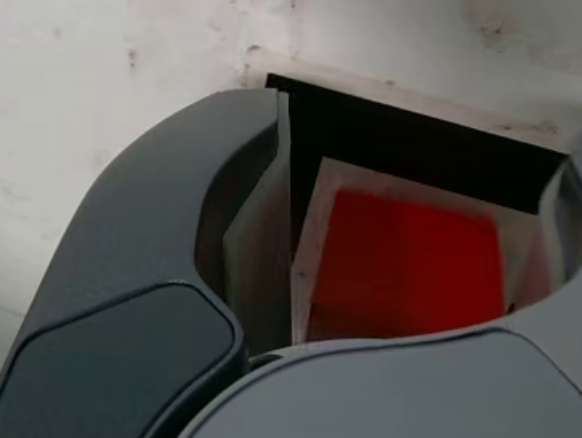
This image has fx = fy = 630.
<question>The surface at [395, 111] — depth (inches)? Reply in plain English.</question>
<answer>The surface at [395, 111] sits 5.7 in from the camera.</answer>
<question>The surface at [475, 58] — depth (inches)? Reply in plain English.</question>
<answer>The surface at [475, 58] sits 5.3 in from the camera.</answer>
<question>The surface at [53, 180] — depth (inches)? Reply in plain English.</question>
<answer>The surface at [53, 180] sits 6.9 in from the camera.</answer>
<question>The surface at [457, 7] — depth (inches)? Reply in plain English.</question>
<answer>The surface at [457, 7] sits 5.1 in from the camera.</answer>
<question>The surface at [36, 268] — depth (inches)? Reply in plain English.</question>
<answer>The surface at [36, 268] sits 7.8 in from the camera.</answer>
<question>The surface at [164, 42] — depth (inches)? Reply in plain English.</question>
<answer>The surface at [164, 42] sits 5.7 in from the camera.</answer>
